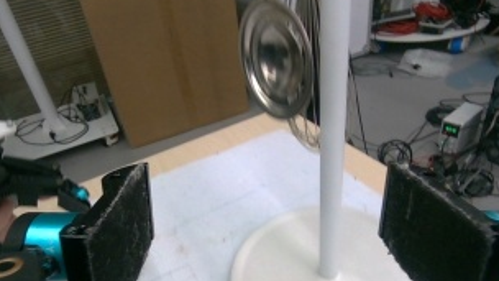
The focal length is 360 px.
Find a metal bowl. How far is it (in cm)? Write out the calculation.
Location: (274, 40)
Endpoints: (263, 1), (292, 116)
Span in pixels = √((292 − 263)² + (116 − 1)²) = 119 px
True span ≈ 6.9 cm
Distance from the camera = focal length × true span ÷ span in pixels = 360 × 6.9 ÷ 119 = 20.9 cm
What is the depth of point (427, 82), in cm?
210.4
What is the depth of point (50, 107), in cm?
205.0
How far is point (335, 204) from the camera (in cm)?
30.8
